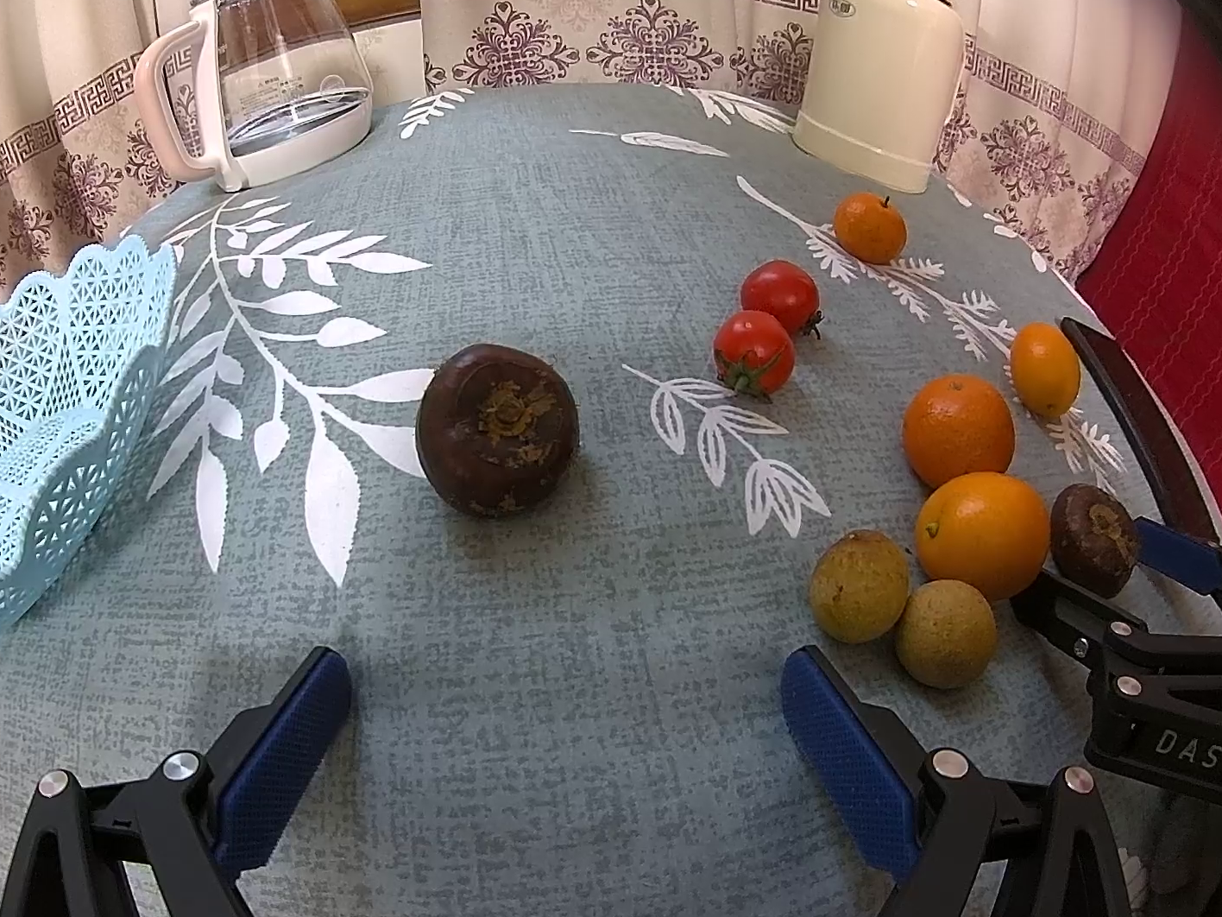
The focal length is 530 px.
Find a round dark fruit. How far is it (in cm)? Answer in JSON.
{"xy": [497, 415], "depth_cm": 12.3}
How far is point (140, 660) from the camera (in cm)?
10.6
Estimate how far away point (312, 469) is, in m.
0.144
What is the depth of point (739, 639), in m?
0.114
